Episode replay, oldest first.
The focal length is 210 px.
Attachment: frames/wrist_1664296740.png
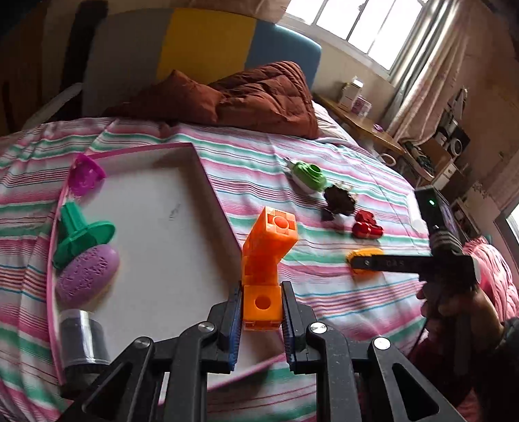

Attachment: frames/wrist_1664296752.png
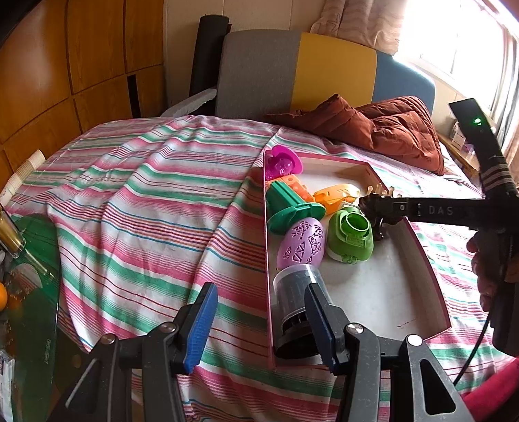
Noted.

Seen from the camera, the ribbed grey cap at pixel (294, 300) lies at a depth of fourteen centimetres.
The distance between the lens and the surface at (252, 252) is twenty-two centimetres.
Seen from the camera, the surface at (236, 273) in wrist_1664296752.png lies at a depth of twenty centimetres.
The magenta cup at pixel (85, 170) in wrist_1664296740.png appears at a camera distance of nineteen centimetres.
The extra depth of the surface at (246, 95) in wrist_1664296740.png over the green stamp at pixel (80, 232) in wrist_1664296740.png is thirty-one centimetres.
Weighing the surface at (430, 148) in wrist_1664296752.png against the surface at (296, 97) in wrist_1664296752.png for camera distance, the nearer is the surface at (430, 148) in wrist_1664296752.png.
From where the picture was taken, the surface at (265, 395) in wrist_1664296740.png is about thirteen centimetres away.
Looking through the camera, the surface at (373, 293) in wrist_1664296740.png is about twenty-five centimetres away.
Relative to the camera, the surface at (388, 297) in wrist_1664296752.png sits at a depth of eighteen centimetres.
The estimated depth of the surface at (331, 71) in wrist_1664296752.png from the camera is seventy-eight centimetres.
